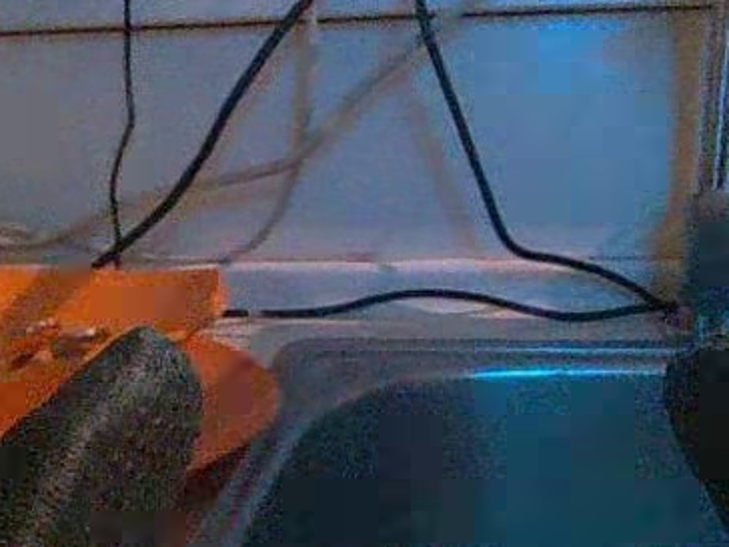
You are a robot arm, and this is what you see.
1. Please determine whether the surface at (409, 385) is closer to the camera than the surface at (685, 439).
No
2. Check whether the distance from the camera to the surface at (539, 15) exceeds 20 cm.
Yes
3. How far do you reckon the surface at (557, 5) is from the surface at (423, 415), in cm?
~26.0 cm
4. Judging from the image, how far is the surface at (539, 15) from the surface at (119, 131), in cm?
~28.7 cm
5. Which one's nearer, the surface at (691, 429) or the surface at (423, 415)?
The surface at (691, 429)
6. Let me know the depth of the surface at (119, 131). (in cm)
~55.7 cm
